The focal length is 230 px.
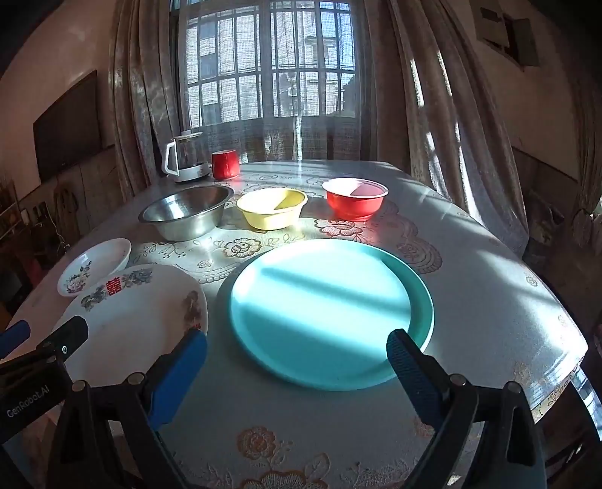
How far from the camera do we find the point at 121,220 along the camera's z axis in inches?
18.67

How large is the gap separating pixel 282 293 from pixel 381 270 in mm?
122

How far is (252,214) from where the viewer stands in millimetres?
341

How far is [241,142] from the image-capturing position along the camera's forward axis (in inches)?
44.03

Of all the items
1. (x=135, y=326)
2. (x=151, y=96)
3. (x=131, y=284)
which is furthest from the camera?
(x=151, y=96)

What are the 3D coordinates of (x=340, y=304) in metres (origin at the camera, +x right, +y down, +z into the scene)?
(0.039, 0.059, 0.221)

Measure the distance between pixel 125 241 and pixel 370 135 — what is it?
44.77 inches

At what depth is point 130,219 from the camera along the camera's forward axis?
467 millimetres

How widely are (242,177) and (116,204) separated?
1.205 metres

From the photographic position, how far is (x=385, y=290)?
237 millimetres

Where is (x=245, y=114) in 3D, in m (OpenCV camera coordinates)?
(-0.296, -0.717, 1.105)

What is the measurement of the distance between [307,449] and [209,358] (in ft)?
0.361

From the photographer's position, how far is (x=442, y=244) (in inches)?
12.75

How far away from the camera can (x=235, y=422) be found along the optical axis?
121 mm

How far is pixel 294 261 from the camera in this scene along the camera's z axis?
0.928ft

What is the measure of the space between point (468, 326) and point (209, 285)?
0.292 m

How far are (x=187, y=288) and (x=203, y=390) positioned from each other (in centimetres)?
9.6

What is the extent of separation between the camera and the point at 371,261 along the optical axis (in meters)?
0.282

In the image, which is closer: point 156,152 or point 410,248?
point 410,248

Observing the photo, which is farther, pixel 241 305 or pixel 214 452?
pixel 241 305

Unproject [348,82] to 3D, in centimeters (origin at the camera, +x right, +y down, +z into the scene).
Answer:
(24.5, -84.5, 97.6)

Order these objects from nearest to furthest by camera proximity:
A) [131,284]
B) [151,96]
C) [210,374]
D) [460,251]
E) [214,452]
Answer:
[214,452]
[210,374]
[131,284]
[460,251]
[151,96]

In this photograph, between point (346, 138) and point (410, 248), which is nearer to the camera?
point (410, 248)
